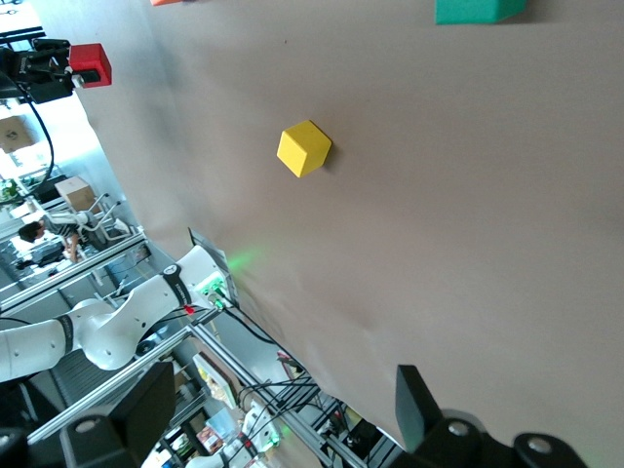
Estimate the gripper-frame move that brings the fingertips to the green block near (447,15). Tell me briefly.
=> Should be 112 mm to the right, 211 mm up and 142 mm forward.
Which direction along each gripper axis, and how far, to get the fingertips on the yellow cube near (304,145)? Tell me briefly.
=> The yellow cube near (304,145) is 1 mm to the right, 138 mm up and 349 mm forward.
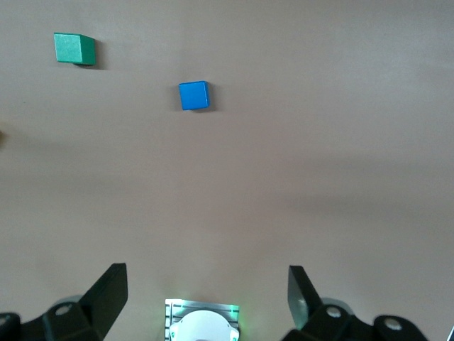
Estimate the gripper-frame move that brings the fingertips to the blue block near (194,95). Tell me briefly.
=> Should be 50 mm to the left, 162 mm up and 379 mm forward.
